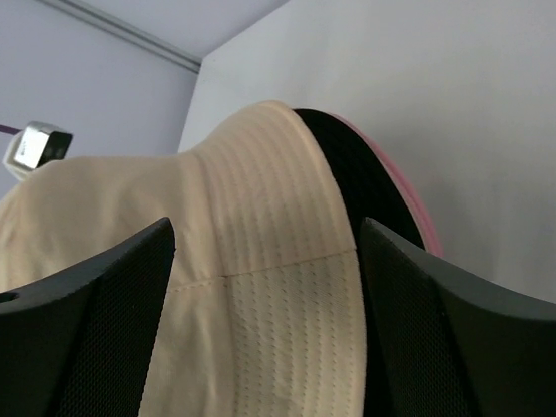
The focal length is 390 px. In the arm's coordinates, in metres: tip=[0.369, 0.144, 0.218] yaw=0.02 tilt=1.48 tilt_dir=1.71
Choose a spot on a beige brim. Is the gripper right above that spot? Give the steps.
Beige brim: at (258, 238)
Going straight down, the gripper lands at: (330, 242)
Gap right in the picture ≈ -0.028 m
Gap up in the picture ≈ 0.008 m
Picture right, in the arm's axes = (cos(yaw), sin(yaw)) = (cos(0.02), sin(0.02)) = (1.000, 0.020)
Picture up, in the arm's axes = (-sin(yaw), cos(yaw)) = (-0.020, 1.000)
Move = gap right × picture right + gap up × picture up = -0.028 × (1.000, 0.020) + 0.008 × (-0.020, 1.000) = (-0.028, 0.007) m
Goal = tip + move = (0.369, 0.144) + (-0.028, 0.007) = (0.341, 0.151) m
Distance to move = √((-0.028)² + 0.007²) = 0.029 m
Lined up (within 0.02 m)? 0.029 ≥ 0.02, so no
